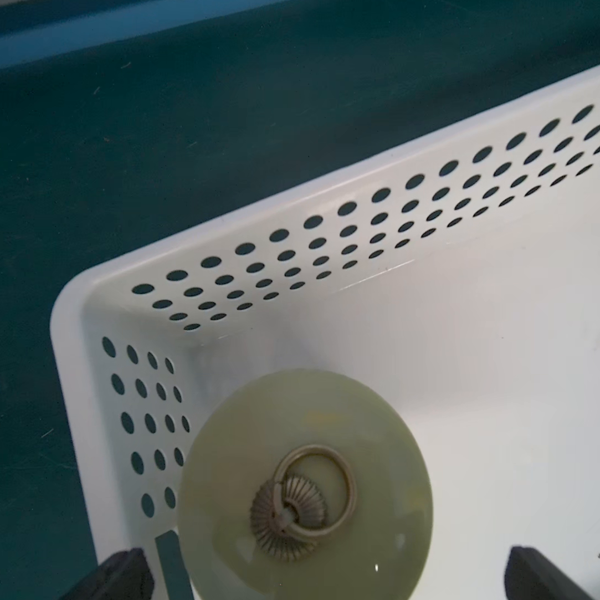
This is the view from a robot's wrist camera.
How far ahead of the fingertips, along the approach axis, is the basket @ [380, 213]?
About 10.5 cm, forward only.
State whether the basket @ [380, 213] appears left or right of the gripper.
I'd say right.
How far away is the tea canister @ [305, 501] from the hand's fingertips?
Estimated at 1.4 cm.
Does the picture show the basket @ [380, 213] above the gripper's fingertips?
Yes.
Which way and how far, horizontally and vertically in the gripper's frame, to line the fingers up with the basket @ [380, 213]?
Go 2.2 cm to the right and 6.2 cm up.
